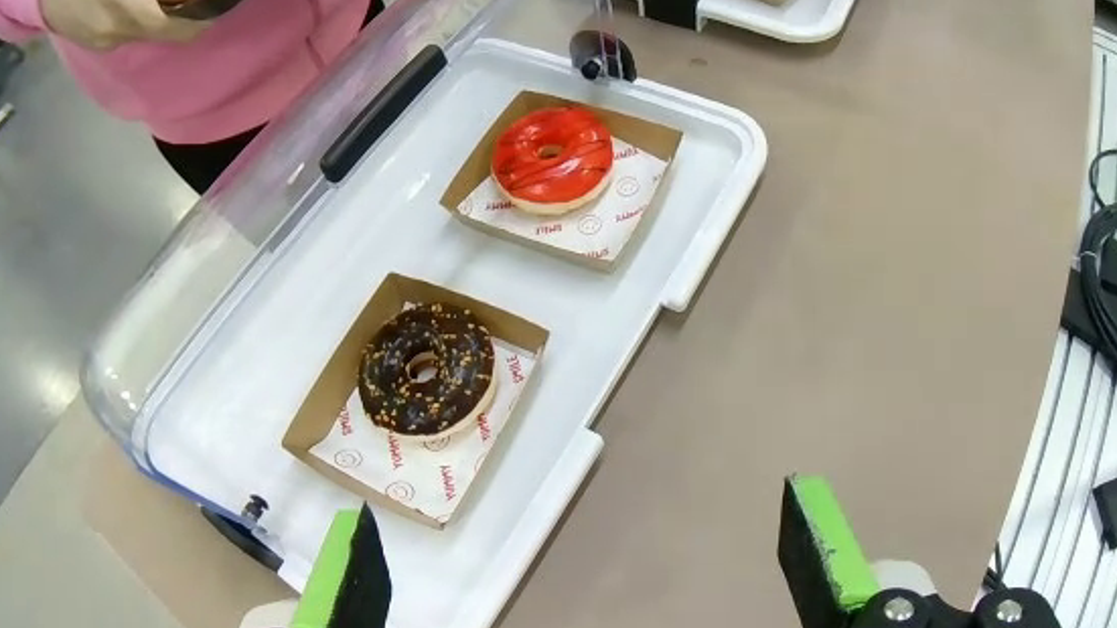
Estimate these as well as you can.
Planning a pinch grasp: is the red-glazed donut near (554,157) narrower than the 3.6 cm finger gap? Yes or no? No.
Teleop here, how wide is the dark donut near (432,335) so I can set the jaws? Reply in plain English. About 8.9 cm, judging by the image.
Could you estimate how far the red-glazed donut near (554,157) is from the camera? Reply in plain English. About 54.1 cm from the camera.
